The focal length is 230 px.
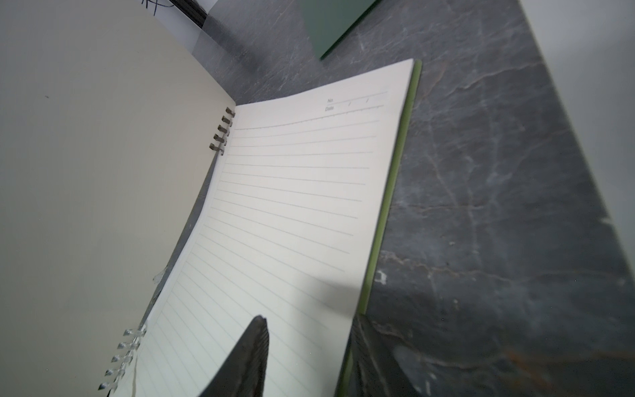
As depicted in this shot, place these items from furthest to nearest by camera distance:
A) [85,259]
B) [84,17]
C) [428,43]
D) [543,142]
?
[85,259] → [84,17] → [428,43] → [543,142]

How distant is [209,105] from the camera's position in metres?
0.21

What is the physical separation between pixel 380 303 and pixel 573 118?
90mm

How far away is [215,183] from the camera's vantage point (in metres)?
0.23

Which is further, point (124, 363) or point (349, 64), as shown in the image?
point (124, 363)

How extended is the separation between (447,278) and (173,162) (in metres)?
0.22

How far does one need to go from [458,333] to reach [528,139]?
6.8cm

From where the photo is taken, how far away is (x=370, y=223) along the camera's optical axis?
0.358ft

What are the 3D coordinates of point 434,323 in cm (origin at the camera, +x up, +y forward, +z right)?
(-4.2, 8.3, 4.2)

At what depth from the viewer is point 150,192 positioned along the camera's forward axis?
0.18m

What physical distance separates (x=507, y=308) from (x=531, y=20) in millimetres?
106

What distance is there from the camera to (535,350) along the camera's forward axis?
0.219 ft

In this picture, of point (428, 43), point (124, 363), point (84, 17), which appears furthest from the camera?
point (124, 363)

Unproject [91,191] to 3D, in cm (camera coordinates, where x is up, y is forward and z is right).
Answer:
(0.4, 15.5, -16.2)

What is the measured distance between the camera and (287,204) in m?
0.15

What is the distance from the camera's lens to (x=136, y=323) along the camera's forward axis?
0.20 metres

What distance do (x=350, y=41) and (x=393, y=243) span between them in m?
0.14

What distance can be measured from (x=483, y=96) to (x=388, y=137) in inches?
1.58

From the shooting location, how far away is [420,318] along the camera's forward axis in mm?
86

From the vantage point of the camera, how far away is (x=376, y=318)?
9.6 cm

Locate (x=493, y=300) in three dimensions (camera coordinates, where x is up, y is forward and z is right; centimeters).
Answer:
(-3.1, 7.5, 5.7)

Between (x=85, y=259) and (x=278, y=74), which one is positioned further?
(x=278, y=74)

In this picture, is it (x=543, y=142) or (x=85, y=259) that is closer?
(x=543, y=142)
